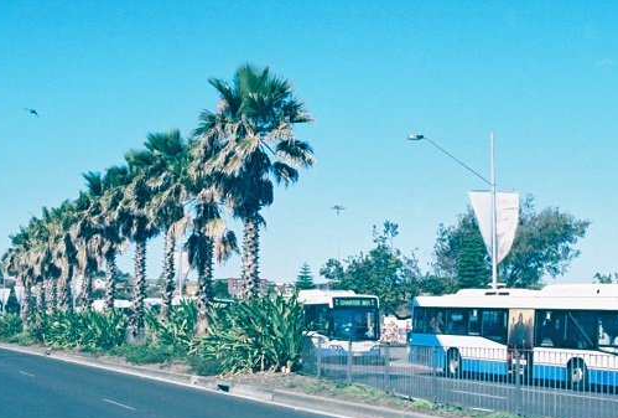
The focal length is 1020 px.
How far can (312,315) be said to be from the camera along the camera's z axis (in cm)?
4044

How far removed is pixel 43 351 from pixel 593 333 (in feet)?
99.5

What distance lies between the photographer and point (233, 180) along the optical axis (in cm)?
2989

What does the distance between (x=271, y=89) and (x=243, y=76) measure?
1.02 m

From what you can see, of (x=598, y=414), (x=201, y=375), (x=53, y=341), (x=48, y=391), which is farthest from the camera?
(x=53, y=341)

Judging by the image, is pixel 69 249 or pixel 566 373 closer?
pixel 566 373

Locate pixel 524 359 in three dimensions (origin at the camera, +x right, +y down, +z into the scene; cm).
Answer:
(390, 272, 1842)

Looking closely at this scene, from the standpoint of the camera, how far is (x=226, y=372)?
2752 centimetres

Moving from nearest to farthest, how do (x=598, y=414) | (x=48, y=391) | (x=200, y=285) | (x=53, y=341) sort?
(x=598, y=414), (x=48, y=391), (x=200, y=285), (x=53, y=341)

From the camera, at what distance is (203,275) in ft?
112

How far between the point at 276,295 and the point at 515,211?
6.76 metres

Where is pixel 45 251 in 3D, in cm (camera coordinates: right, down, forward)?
(-1544, 248, 5980)

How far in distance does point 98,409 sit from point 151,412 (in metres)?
1.17

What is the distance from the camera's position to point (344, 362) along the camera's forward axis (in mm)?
23060

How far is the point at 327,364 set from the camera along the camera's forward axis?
24.2 meters

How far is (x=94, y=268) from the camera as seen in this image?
52.2 meters

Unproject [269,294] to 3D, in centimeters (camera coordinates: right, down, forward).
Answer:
(-110, 238, 2836)

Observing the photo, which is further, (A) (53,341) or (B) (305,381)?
(A) (53,341)

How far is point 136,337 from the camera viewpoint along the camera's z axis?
42.1 m

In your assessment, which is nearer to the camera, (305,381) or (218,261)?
(305,381)

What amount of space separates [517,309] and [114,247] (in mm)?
24687

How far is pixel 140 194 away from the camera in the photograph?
136ft

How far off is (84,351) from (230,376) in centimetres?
1900
